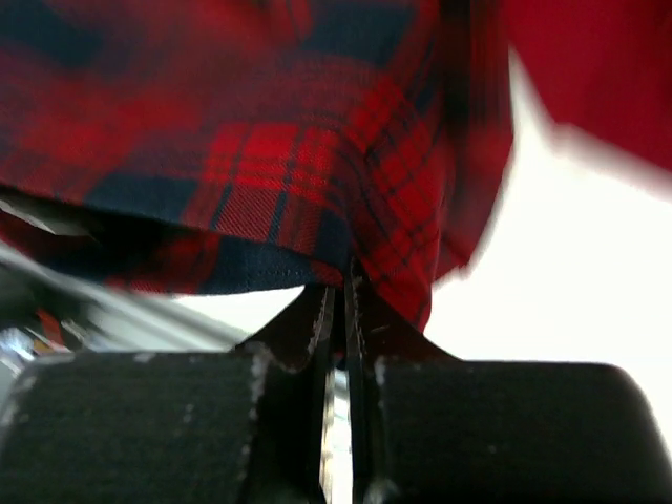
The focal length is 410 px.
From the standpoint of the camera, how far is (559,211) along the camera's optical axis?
0.291m

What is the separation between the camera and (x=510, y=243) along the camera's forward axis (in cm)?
30.4

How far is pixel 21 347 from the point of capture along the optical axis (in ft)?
1.493

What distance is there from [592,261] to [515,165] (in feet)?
0.291

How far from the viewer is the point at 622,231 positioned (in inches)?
10.98

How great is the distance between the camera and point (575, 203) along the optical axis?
287 mm

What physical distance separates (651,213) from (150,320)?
45.6 cm

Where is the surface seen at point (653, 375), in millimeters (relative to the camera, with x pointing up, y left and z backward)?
(-95, -219, -278)

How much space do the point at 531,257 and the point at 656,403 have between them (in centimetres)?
13.1

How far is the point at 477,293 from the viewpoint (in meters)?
0.315

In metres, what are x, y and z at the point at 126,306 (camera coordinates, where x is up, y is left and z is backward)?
(-0.071, 0.235, -0.440)

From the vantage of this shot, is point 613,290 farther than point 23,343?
No

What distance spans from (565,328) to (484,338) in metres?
0.058

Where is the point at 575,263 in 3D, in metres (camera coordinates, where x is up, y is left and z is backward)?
(-0.016, -0.170, -0.290)

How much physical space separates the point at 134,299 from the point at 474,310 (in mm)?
348

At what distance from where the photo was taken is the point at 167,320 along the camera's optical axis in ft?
1.386

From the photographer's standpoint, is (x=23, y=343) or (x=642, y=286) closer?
(x=642, y=286)

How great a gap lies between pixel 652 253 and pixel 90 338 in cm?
54.9

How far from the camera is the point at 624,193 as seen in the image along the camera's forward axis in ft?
0.897

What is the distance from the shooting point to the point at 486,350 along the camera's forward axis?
0.316 m
